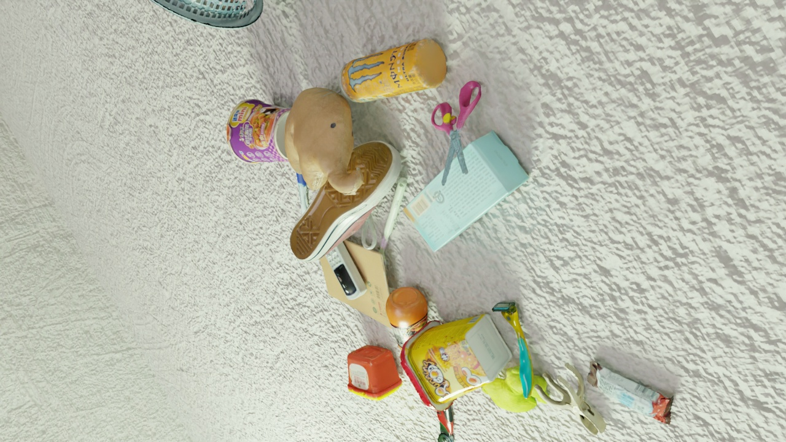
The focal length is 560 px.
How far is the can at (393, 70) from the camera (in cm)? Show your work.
Edge pixels: (340, 82), (446, 59)
Real span ≈ 13.7 cm
Apparent span = sqrt((446 - 340)^2 + (82 - 59)^2) = 108 px
Depth = focal length * real span / apparent span = 560 * 13.7 / 108 = 71.0 cm
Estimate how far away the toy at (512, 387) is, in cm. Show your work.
Edge pixels: (481, 388), (546, 388)
Real span ≈ 9.4 cm
Apparent span = 546 - 481 = 65 px
Depth = focal length * real span / apparent span = 560 * 9.4 / 65 = 81.0 cm
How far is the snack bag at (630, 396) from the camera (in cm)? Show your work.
Edge pixels: (588, 374), (670, 412)
Real span ≈ 11.0 cm
Apparent span = sqrt((670 - 588)^2 + (412 - 374)^2) = 90 px
Depth = focal length * real span / apparent span = 560 * 11.0 / 90 = 68.4 cm
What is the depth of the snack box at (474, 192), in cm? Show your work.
Edge pixels: (415, 228), (511, 151)
Real span ≈ 15.8 cm
Apparent span = sqrt((511 - 415)^2 + (228 - 151)^2) = 123 px
Depth = focal length * real span / apparent span = 560 * 15.8 / 123 = 71.9 cm
